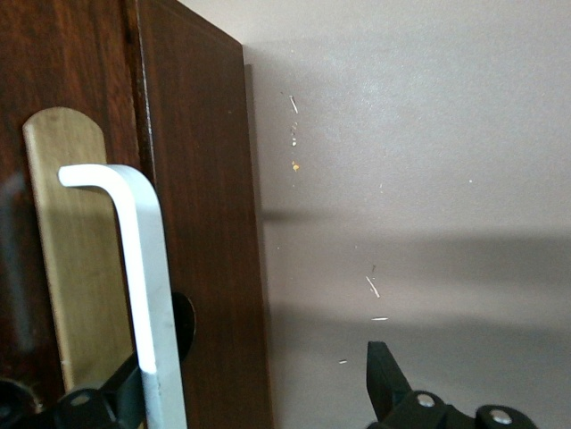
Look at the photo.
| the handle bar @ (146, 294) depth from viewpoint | 119 millimetres |
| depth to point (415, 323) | 239 millimetres |
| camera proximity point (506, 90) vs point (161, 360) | Point (161, 360) |
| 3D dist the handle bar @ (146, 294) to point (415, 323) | 188 millimetres |
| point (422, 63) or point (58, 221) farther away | Point (422, 63) |
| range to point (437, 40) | 209 millimetres |
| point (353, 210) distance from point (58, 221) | 176 millimetres |
